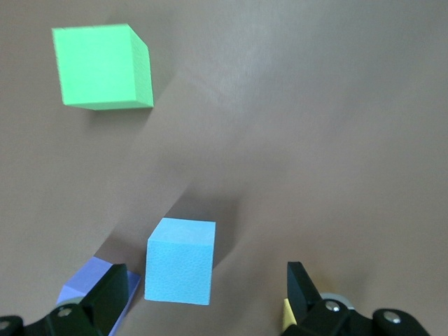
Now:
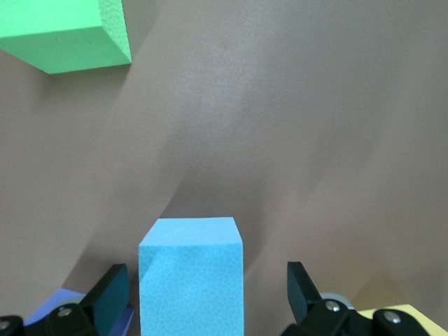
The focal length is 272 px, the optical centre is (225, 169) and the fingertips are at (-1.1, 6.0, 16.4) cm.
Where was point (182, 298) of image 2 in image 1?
[172, 274]
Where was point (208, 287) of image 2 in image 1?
[188, 270]
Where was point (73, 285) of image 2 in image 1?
[102, 255]
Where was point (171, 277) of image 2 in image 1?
[166, 261]
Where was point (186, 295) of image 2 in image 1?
[174, 273]
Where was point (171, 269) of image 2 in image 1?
[167, 256]
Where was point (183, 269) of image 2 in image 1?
[174, 257]
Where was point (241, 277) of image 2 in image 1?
[210, 266]
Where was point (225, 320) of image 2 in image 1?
[198, 291]
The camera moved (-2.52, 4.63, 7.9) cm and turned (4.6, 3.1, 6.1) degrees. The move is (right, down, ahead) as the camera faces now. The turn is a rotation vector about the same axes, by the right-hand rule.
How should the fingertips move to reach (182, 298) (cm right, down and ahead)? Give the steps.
Match in image 1: (172, 274)
Lens distortion: small, but the point shifts too little to triangulate reliably
Depth ≈ 15.4 cm
Right of the camera = (x − centre x) × depth / focal length = (182 − 225) × 15.4 / 272 = -2.4 cm
Down from the camera = (y − centre y) × depth / focal length = (298 − 169) × 15.4 / 272 = 7.3 cm
Offset = (right, down, depth) − fingertips = (-2.4, 7.3, 15.4) − (-1.1, 6.0, 16.4) = (-1.3, 1.3, -1.0) cm
Would closing now pinch that exact spot? maybe
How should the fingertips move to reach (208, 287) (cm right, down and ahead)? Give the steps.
Match in image 1: (188, 270)
Lens distortion: small
Corrected for the turn = (188, 270) rotated by (-4.6, -3.1, -6.1) degrees = (184, 301)
Disparity in x = 184 − 208 = -24 px
Pixels from centre = 184 − 225 = -41 px
Depth = (focal length × move right − pixels from centre × move ahead) / disparity = (272 × (-2.52) − (-41) × 7.9) / (-24) = (-685.44 − (-323.9)) / (-24) = -361.54 / (-24) = 15.1 cm
Right of the camera = (x − centre x) × depth / focal length = (208 − 225) × 15.1 / 272 = -0.9 cm
Down from the camera = (y − centre y) × depth / focal length = (287 − 169) × 15.1 / 272 = 6.6 cm
Offset = (right, down, depth) − fingertips = (-0.9, 6.6, 15.1) − (-1.1, 6.0, 16.4) = (0.2, 0.6, -1.3) cm
Would closing now pinch that exact spot? yes
